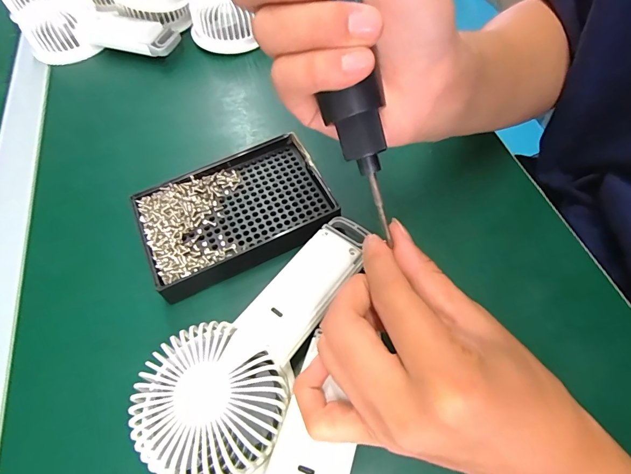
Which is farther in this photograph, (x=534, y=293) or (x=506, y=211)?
(x=506, y=211)

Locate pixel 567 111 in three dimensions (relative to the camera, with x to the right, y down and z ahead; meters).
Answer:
(0.204, -0.101, 0.300)

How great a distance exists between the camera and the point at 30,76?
0.418 m

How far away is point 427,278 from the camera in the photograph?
7.09 inches

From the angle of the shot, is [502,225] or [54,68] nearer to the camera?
[502,225]

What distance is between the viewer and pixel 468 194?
28.9 centimetres

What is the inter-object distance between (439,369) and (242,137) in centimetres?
27.3

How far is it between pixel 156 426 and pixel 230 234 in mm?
130

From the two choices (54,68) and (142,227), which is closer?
(142,227)

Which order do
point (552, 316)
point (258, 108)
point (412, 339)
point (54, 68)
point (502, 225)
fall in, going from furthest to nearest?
point (54, 68)
point (258, 108)
point (502, 225)
point (552, 316)
point (412, 339)

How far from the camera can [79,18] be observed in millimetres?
394

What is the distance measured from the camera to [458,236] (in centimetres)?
26.8

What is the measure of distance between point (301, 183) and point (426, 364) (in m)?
0.185

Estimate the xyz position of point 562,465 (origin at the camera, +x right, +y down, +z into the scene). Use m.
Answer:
(0.102, 0.094, 0.152)

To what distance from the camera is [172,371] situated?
0.197m

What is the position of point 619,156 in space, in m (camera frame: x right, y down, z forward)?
(0.220, -0.058, 0.268)

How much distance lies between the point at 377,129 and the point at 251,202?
0.138 m

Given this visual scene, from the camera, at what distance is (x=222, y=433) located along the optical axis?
184 millimetres

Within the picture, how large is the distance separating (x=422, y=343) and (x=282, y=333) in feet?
0.309

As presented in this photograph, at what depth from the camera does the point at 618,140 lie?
0.266 meters

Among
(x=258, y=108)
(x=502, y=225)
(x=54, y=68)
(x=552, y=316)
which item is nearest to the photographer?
(x=552, y=316)

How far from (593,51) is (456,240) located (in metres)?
0.161

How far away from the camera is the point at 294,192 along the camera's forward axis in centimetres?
28.7
